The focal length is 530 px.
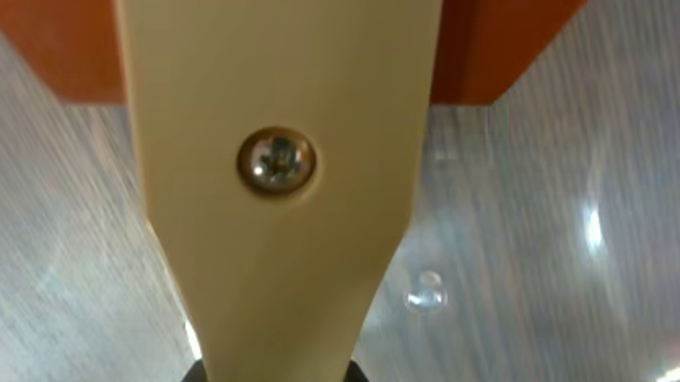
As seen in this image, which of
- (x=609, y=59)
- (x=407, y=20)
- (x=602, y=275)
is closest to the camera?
(x=407, y=20)

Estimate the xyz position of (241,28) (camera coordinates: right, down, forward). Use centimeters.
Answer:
(-1.0, -1.7, 5.4)

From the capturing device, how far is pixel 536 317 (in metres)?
0.17

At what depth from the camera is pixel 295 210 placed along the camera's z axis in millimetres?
63

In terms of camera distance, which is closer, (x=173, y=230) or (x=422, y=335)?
(x=173, y=230)

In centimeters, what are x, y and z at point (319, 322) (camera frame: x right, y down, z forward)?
(-0.3, 1.8, 7.1)

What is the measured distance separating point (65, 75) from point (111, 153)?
101mm

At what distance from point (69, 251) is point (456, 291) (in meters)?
0.12

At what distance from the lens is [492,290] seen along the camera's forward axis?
0.17 metres

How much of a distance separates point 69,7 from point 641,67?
131mm

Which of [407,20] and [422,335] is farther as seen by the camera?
[422,335]

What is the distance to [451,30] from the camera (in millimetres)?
59

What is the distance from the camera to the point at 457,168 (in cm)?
14.9

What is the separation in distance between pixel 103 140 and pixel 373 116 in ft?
0.38

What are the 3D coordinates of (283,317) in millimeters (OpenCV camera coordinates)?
(-8, 17, 70)

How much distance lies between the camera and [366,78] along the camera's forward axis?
5.7 centimetres

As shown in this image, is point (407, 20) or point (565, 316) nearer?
point (407, 20)

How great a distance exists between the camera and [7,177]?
0.510ft

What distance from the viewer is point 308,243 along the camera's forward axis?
6.5 centimetres

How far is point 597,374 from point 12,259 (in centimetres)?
19.6

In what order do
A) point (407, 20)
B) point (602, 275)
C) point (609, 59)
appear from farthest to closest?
point (602, 275)
point (609, 59)
point (407, 20)

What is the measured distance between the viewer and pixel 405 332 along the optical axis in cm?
17.3

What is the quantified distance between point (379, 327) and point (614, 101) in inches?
3.62
